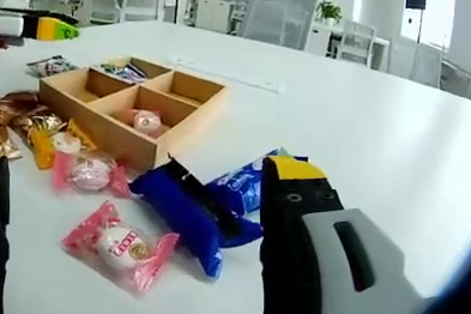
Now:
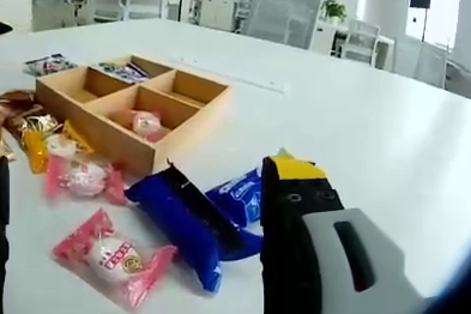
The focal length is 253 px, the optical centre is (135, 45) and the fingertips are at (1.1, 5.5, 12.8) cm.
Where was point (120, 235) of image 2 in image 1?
[126, 224]
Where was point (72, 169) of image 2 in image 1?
[78, 165]
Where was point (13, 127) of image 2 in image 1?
[19, 126]
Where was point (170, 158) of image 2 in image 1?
[171, 153]
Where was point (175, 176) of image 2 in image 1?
[176, 169]
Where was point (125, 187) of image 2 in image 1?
[128, 181]
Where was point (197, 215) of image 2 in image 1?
[197, 205]
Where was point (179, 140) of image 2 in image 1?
[178, 136]
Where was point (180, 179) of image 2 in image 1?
[181, 171]
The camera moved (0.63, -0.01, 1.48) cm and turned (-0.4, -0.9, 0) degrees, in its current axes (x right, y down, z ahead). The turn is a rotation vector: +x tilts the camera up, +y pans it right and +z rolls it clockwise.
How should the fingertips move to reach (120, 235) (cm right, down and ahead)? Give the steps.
In image 1: (126, 224)
Lens distortion: too large to triangulate
Depth by eye ≈ 15.5 cm
Right of the camera ≈ -1.2 cm
Down from the camera ≈ 14.8 cm
Offset = (right, down, depth) - fingertips = (-1.2, 14.8, 15.5) - (1.1, 5.5, 12.8) = (-2.3, 9.3, 2.7) cm
Between the fingers? no
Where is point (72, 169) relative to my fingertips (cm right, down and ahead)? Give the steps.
In image 1: (78, 165)
Lens distortion: too large to triangulate
Depth by eye ≈ 20.4 cm
Right of the camera ≈ -5.7 cm
Down from the camera ≈ 11.3 cm
Offset = (right, down, depth) - fingertips = (-5.7, 11.3, 20.4) - (1.1, 5.5, 12.8) = (-6.8, 5.8, 7.6) cm
Between the fingers? no
